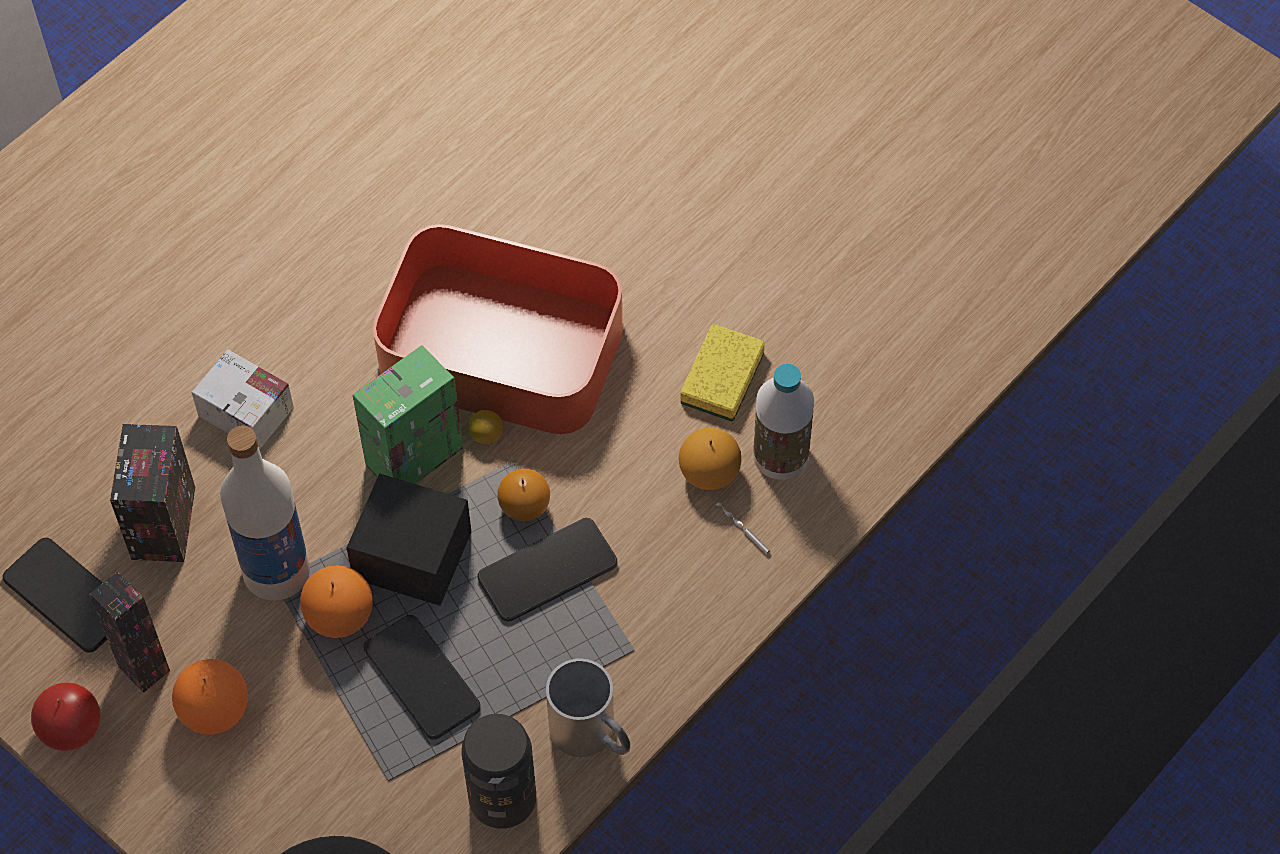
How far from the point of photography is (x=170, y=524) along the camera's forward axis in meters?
3.02

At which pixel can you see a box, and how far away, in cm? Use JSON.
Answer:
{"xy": [130, 631], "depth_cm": 289.6}

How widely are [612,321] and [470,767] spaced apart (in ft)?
1.96

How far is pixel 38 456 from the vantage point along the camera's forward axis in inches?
124.62

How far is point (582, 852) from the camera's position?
3708 millimetres

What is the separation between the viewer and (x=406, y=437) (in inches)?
119.99

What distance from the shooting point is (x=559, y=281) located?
10.653 ft

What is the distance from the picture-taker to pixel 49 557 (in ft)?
10.14

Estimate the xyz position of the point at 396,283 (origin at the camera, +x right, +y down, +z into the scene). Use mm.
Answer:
(-286, -168, 3197)

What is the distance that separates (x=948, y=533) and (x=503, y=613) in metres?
1.09

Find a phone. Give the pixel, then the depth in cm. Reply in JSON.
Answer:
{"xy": [58, 591], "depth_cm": 306.8}

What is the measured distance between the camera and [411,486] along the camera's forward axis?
3.05 m

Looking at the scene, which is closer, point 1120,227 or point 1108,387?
point 1120,227

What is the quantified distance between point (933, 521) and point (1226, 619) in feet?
2.19

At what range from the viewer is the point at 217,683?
2938 mm

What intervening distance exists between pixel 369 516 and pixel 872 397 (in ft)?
2.01

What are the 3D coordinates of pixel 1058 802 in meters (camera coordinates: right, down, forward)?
(0.491, 0.441, 3.197)

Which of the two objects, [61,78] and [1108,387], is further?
[61,78]

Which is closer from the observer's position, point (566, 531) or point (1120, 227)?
point (566, 531)
